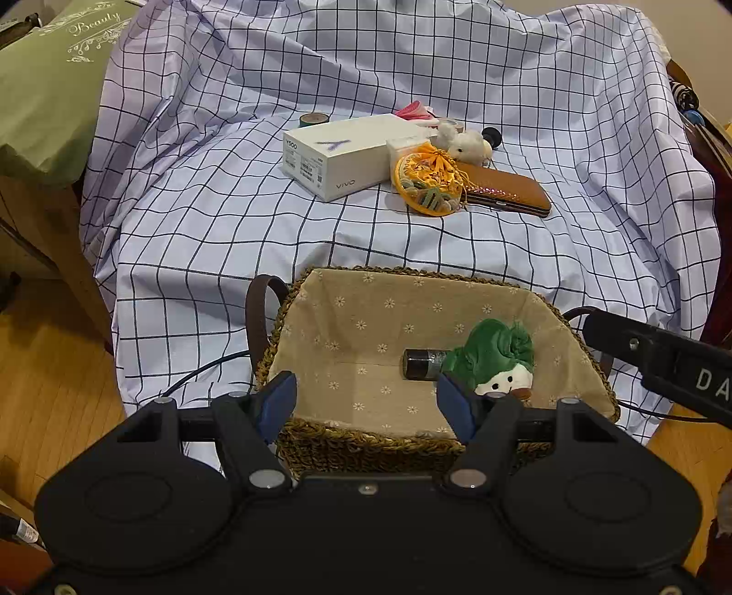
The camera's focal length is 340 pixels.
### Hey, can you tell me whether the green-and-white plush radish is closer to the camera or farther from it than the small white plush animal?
closer

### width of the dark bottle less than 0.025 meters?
no

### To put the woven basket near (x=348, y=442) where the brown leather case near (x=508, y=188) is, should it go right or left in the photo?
right

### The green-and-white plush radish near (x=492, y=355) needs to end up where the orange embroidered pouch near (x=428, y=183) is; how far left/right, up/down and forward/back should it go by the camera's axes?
0.045 meters to the left; 0.162 meters up; 0.051 meters forward

